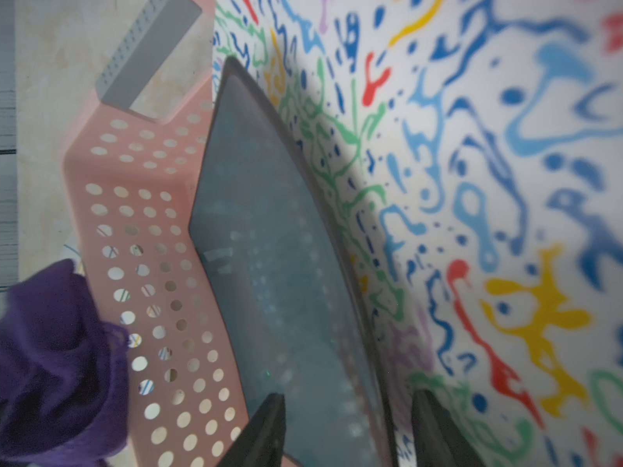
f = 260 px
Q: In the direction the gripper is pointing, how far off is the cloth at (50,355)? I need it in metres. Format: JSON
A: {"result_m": 0.040}
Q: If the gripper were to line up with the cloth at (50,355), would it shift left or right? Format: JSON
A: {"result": "left"}
